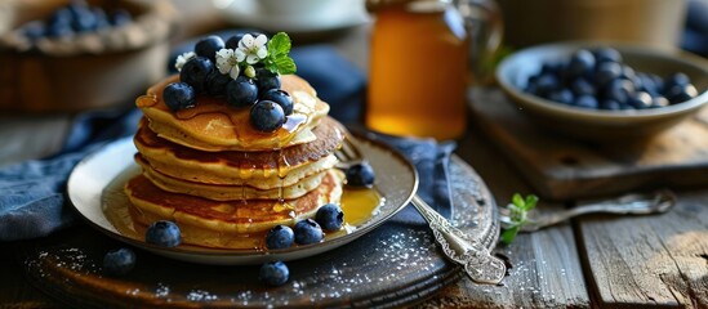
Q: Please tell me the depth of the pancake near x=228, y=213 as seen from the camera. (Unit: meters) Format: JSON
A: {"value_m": 0.664}
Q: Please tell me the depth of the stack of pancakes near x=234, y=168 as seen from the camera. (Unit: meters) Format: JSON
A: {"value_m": 0.654}
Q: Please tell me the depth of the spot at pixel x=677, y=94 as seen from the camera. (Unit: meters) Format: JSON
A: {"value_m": 0.829}
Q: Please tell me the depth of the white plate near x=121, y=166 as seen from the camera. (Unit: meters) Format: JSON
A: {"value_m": 0.747}
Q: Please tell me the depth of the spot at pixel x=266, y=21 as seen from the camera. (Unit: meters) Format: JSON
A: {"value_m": 1.048}
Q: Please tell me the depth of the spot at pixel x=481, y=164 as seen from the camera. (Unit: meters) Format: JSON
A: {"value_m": 0.837}
